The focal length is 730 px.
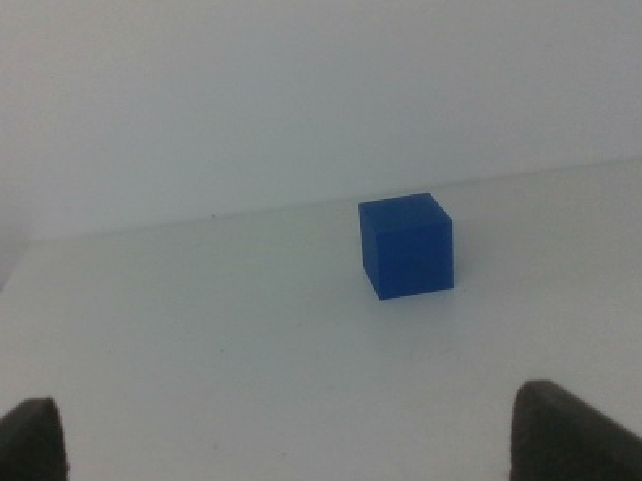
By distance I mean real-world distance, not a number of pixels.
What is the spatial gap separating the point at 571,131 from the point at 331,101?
0.211 metres

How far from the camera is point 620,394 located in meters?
0.387

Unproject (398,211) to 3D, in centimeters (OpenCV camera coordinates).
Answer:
(5.1, -1.9, 49.6)

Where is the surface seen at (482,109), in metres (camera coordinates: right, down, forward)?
(0.136, -0.111, 0.637)

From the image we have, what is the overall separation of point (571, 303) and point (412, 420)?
5.78 inches

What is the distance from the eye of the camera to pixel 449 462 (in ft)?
1.168

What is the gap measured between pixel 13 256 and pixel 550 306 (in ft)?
1.522

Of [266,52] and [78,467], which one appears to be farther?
[266,52]

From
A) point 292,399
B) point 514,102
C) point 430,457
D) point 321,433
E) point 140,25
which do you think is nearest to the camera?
point 430,457

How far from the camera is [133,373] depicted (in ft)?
1.490

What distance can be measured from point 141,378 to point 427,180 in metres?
0.326

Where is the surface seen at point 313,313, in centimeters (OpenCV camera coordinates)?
(-0.5, 4.9, 49.5)

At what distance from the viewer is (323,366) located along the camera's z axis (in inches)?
17.24

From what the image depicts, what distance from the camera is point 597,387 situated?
1.290 feet

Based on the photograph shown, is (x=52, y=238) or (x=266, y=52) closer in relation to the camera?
(x=266, y=52)

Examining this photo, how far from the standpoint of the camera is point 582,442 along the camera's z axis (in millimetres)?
96

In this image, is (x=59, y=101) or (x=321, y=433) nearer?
(x=321, y=433)

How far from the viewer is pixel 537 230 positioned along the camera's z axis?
1.856ft

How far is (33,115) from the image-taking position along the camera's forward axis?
603 mm

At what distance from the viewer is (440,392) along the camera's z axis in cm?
40.4

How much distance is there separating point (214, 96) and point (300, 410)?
12.12 inches

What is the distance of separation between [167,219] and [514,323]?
33.1 centimetres

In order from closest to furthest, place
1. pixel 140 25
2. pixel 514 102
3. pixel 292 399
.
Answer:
pixel 292 399 < pixel 140 25 < pixel 514 102
